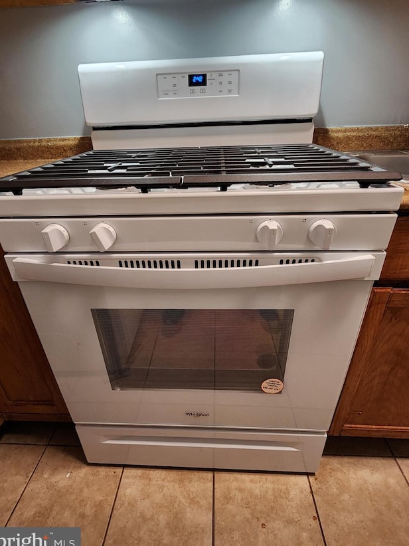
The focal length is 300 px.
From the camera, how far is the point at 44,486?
3.13ft

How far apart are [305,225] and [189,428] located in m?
0.66

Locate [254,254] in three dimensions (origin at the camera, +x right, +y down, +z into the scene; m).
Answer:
(0.10, -0.04, 0.60)

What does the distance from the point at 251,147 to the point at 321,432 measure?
2.97 ft

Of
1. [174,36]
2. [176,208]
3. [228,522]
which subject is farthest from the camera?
[174,36]

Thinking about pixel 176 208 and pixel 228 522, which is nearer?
pixel 176 208

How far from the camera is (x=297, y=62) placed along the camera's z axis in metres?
0.94

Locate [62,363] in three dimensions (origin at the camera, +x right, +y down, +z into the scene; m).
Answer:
(-0.36, 0.23, 0.77)

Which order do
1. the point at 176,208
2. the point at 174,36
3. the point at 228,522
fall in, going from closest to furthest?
the point at 176,208 < the point at 228,522 < the point at 174,36

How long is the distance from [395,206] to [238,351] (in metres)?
0.45

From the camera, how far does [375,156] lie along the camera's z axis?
1004 millimetres

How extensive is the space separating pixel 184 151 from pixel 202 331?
58 cm

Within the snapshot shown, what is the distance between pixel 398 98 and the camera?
106 centimetres

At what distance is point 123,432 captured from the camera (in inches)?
35.3

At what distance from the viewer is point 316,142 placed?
3.67 ft

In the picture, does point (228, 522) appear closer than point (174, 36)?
Yes

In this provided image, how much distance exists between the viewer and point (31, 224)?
1.97ft

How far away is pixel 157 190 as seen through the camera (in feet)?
1.94

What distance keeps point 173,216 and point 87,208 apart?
0.17 meters

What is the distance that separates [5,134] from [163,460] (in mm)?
1331

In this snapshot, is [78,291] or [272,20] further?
[272,20]

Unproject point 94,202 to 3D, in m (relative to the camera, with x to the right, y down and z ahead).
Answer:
(-0.21, -0.13, 0.57)

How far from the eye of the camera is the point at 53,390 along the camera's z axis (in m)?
0.93
